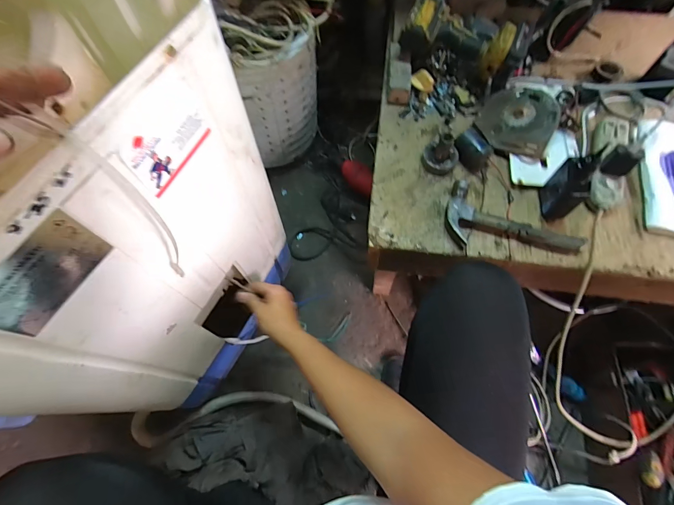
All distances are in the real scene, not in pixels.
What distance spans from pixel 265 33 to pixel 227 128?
411mm

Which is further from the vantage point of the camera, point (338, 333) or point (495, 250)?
point (338, 333)

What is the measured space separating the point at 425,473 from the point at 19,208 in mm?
371

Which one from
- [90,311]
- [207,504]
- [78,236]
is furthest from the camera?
[207,504]

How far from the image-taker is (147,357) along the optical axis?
1.433 feet

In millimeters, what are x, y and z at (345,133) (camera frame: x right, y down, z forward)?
(26, -346, 1004)

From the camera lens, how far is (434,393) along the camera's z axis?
0.465m

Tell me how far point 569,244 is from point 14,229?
2.065 ft

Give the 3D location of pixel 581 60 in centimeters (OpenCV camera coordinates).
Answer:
(46.7, -36.7, 66.1)

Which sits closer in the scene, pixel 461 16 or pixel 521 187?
pixel 521 187

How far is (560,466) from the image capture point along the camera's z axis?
698 mm

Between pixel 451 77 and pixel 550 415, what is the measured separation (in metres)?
0.706

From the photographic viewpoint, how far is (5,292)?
0.782 ft

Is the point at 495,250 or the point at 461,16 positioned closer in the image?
the point at 495,250

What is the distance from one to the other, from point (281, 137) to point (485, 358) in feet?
2.232

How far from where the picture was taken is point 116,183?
0.278 meters

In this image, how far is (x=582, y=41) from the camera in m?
0.662

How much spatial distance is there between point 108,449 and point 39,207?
775 mm

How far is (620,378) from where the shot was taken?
66.8 cm

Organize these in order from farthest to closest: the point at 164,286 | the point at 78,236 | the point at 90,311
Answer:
1. the point at 164,286
2. the point at 90,311
3. the point at 78,236

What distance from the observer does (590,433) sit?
24.23 inches

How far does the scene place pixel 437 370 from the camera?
46.7 centimetres

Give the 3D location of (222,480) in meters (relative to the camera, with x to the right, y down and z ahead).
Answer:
(-0.202, 0.403, 0.621)
